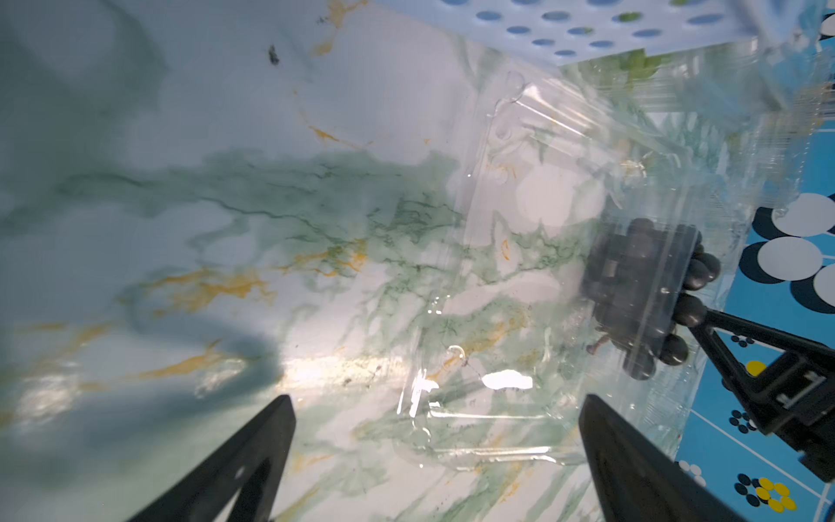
Question: Give the straight-line distance between the pale blue perforated basket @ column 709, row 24 and the tool tip.
Answer: The pale blue perforated basket is 5.5 inches away.

